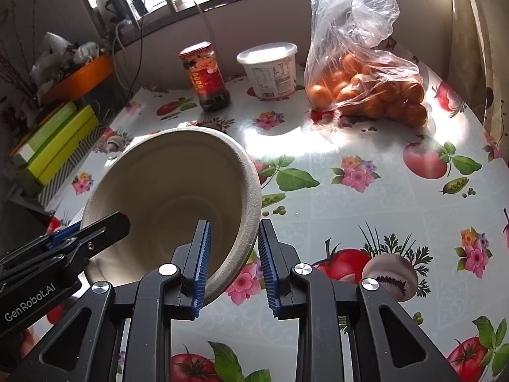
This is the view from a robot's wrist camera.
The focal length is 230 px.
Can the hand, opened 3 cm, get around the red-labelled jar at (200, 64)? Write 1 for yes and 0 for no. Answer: 0
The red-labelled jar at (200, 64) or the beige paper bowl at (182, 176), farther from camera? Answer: The red-labelled jar
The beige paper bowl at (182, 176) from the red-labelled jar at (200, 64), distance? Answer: 288 mm
